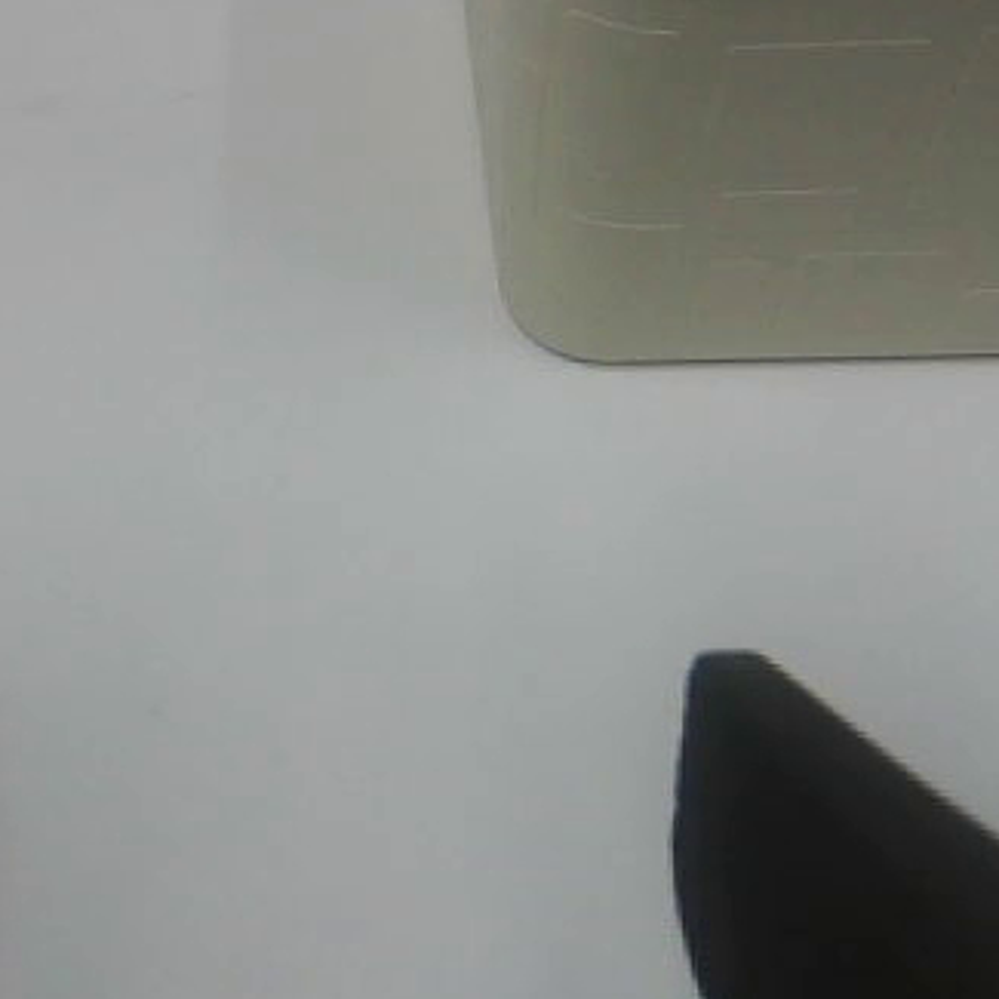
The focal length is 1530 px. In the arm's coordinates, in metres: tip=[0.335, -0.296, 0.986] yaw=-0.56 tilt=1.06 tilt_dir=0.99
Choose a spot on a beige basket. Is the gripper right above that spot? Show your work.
Beige basket: at (806, 87)
Spot straight below the gripper: below the picture
Offset right in the picture: about 0.129 m
Offset up in the picture: about 0.242 m
Picture right, in the arm's axes = (cos(yaw), sin(yaw)) = (cos(-0.56), sin(-0.56)) = (0.847, -0.531)
Picture up, in the arm's axes = (-sin(yaw), cos(yaw)) = (0.531, 0.847)
Move = offset right * picture right + offset up * picture up = 0.129 * (0.847, -0.531) + 0.242 * (0.531, 0.847) = (0.238, 0.136) m
Goal = tip + move = (0.335, -0.296) + (0.238, 0.136) = (0.573, -0.160) m
Distance to move = sqrt(0.238^2 + 0.136^2) = 0.274 m
Lined up (within 0.02 m)? 0.274 >= 0.02, so no
